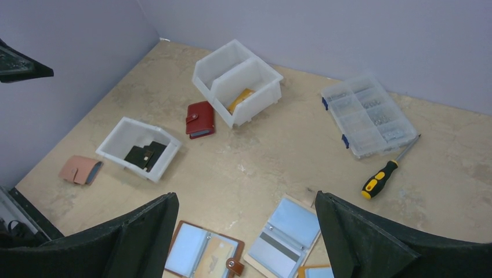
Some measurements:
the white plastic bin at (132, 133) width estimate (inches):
4.8
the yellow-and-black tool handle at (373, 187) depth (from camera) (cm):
49.3
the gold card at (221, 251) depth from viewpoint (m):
0.513
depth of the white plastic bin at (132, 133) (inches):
27.8
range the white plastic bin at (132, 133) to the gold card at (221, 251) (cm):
41.6
